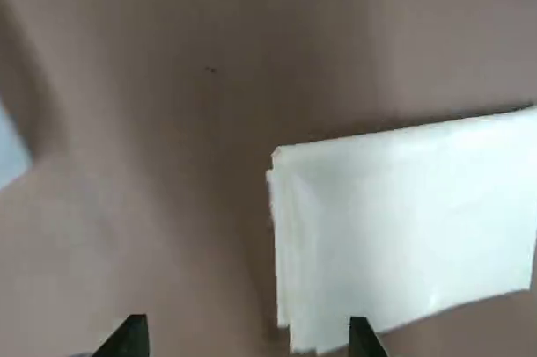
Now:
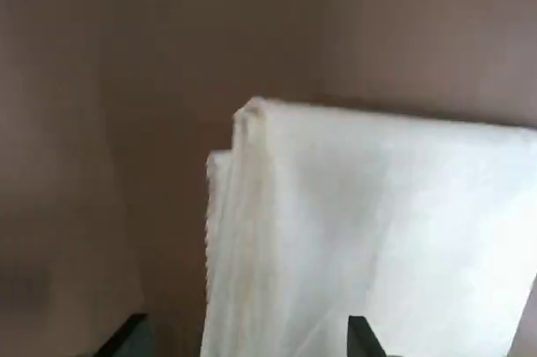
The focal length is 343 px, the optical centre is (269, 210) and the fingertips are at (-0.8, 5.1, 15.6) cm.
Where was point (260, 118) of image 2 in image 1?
[282, 157]
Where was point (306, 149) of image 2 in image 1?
[314, 170]
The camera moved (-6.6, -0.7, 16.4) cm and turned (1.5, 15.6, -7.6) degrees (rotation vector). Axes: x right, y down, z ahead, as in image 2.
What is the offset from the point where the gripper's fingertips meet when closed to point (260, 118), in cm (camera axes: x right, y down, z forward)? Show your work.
Same point in image 1: (282, 157)
Lens distortion: small
With the camera's turn undone = (282, 157) rotated by (-1.5, -15.6, 7.6) degrees = (194, 161)
Shift in x = 194 - 260 = -66 px
Pixels from centre = 194 - 269 = -75 px
Depth = (focal length * move right - pixels from centre * move ahead) / shift = (343 * (-6.6) - (-75) * 16.4) / (-66) = (-2263.8 - (-1230)) / (-66) = -1033.8 / (-66) = 15.7 cm
Right of the camera = (x - centre x) * depth / focal length = (260 - 269) * 15.7 / 343 = -0.4 cm
Down from the camera = (y - centre y) * depth / focal length = (118 - 210) * 15.7 / 343 = -4.2 cm
Offset = (right, down, depth) - fingertips = (-0.4, -4.2, 15.7) - (-0.8, 5.1, 15.6) = (0.4, -9.3, 0.1) cm
Would the fingertips close on that exact spot? no
